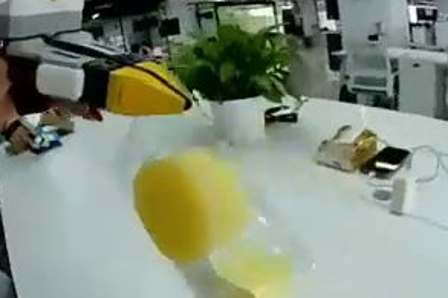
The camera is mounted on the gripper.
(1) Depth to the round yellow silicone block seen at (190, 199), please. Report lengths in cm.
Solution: 20.7 cm
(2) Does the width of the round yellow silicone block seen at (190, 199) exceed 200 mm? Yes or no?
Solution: no
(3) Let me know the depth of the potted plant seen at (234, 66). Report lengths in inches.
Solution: 28.8 in
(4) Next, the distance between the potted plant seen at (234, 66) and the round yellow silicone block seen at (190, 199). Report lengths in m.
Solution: 0.601 m
